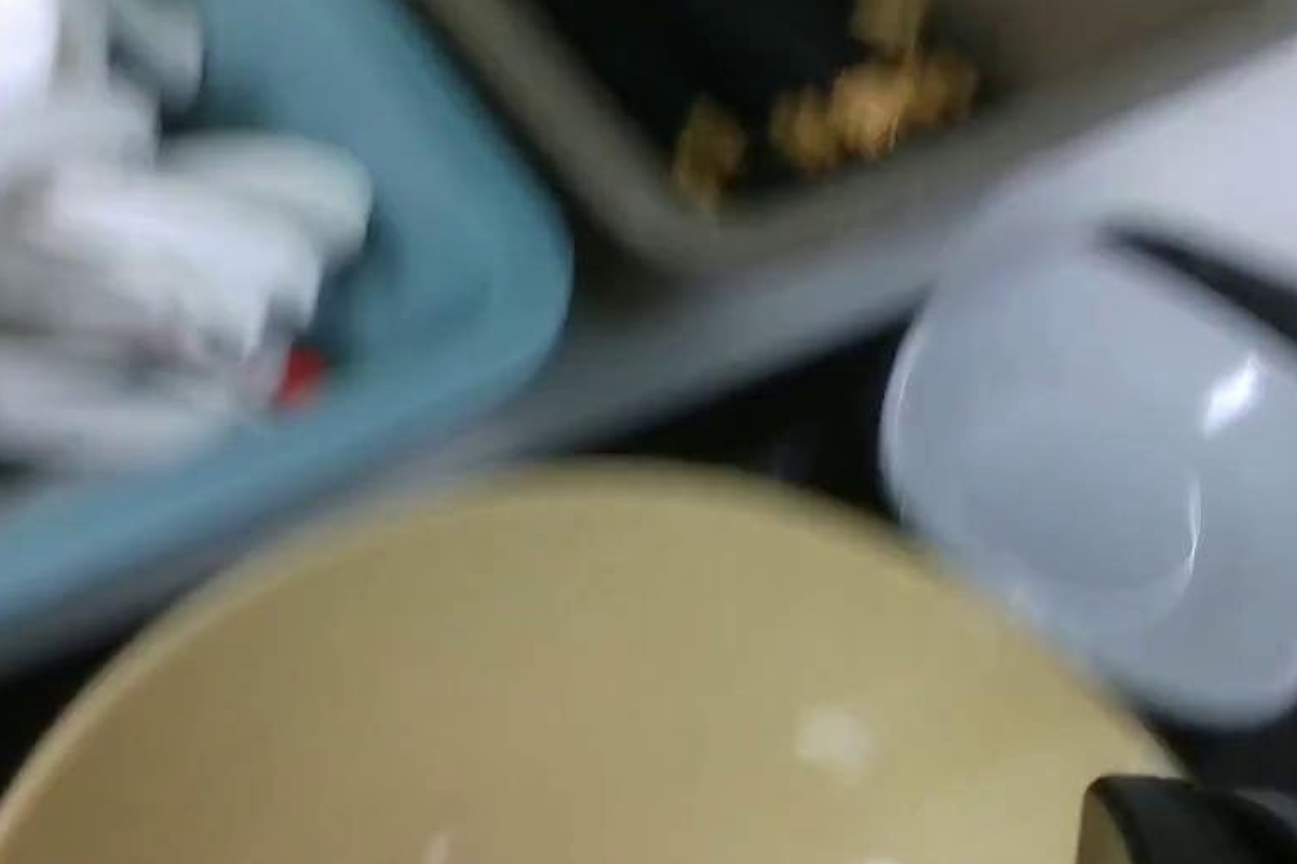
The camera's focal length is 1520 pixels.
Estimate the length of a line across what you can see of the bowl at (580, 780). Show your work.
Physical size: about 19.2 cm
Edges: (24, 769), (1159, 769)
Size in the image = 1159 - 24 = 1135 px
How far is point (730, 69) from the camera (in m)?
0.40
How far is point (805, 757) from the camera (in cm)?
30.5
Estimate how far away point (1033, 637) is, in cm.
28.3
